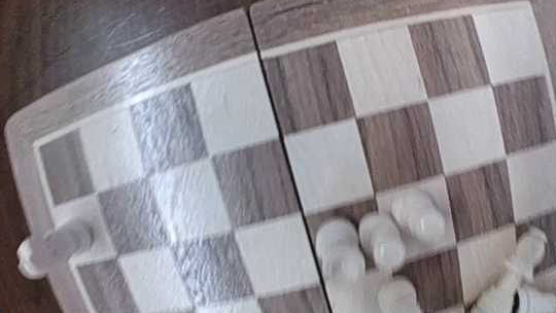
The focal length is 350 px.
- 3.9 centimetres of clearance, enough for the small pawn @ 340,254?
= Yes.
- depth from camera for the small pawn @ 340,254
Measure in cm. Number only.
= 13.2
